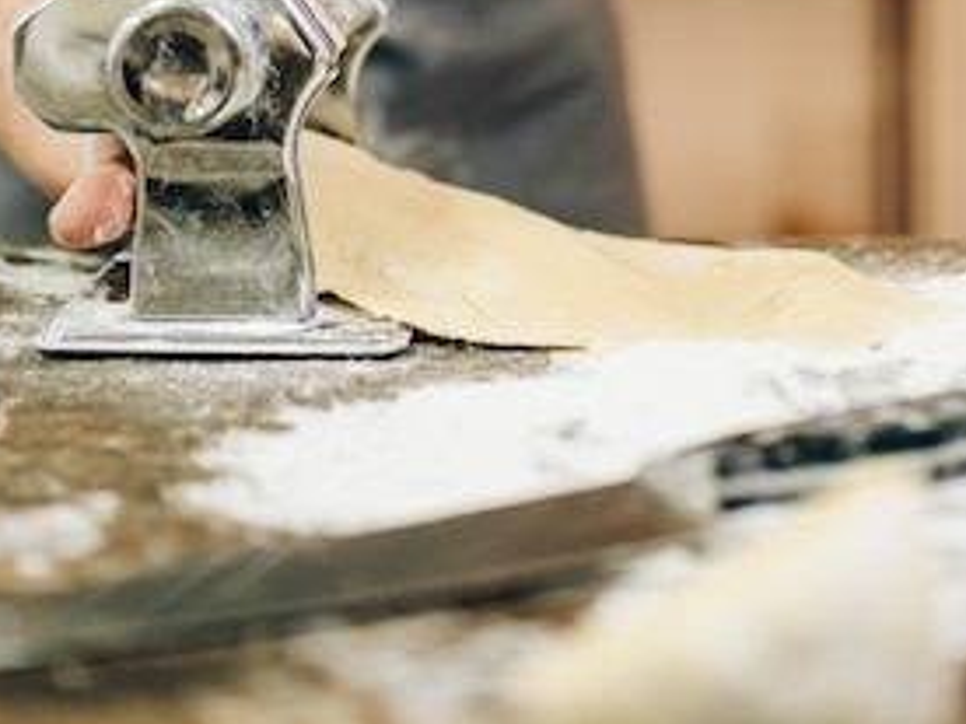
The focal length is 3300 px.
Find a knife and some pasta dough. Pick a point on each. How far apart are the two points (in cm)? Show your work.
Knife: at (400, 554), depth ≈ 87.3 cm
Pasta dough: at (561, 274), depth ≈ 114.1 cm
Offset across the image ≈ 6.9 cm
Depth offset = 114.1 − 87.3 = 26.8 cm
Straight-line distance = √(offset across the image² + depth offset²) = √(6.9² + 26.8²) = 27.7 cm
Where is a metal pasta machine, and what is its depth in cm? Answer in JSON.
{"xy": [215, 120], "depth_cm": 105.6}
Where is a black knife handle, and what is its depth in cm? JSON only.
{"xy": [911, 435], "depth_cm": 93.0}
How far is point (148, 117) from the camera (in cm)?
105.7
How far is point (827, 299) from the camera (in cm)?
113.1
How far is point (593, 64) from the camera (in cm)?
161.2
